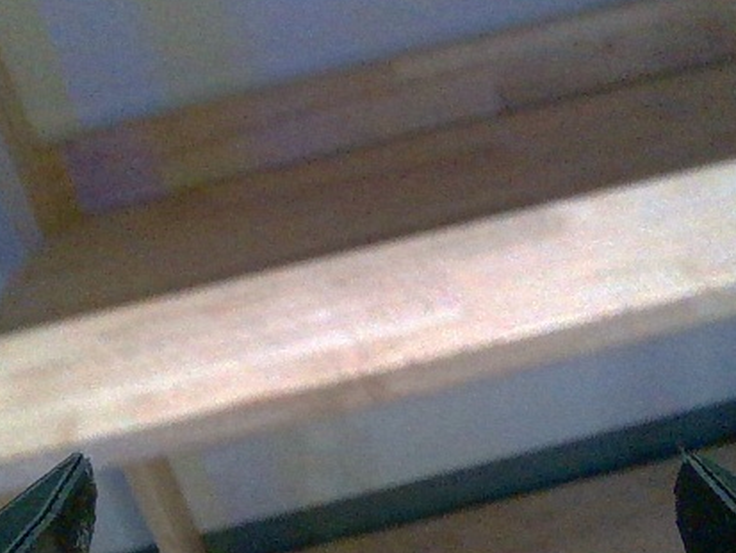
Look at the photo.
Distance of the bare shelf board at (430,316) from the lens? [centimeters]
30.4 centimeters
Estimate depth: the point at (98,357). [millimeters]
321 millimeters
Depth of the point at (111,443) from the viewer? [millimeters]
268 millimeters
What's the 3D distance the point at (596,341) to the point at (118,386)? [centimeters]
19.8 centimeters
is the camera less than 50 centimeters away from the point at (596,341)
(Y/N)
Y
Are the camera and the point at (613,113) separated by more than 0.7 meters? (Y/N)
N
